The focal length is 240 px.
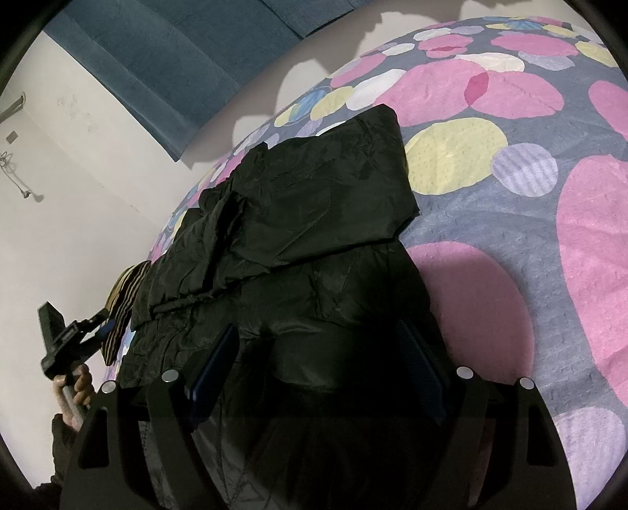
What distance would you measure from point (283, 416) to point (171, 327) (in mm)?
211

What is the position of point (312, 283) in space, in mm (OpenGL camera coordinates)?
(-3, -11, -139)

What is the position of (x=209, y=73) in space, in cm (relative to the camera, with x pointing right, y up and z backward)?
(-31.3, 54.7, -47.8)

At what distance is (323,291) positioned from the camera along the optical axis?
5.17 inches

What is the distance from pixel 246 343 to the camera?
143 mm

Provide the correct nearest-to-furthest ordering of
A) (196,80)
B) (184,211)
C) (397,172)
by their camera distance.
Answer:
1. (397,172)
2. (196,80)
3. (184,211)

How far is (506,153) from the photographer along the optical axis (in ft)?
0.361

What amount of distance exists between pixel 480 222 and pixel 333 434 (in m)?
0.127

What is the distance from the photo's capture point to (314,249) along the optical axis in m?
0.144

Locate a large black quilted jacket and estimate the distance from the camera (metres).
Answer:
[314,219], 0.159 metres

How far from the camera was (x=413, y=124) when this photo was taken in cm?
19.2

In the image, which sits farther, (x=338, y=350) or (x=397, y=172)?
(x=397, y=172)

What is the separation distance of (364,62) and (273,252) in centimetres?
49.9

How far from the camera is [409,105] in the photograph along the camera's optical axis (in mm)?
214

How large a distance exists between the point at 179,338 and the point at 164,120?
79.0cm

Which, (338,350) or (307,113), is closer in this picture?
(338,350)

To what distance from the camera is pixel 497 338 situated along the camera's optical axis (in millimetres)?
76

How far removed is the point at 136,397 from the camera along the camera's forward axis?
0.186ft
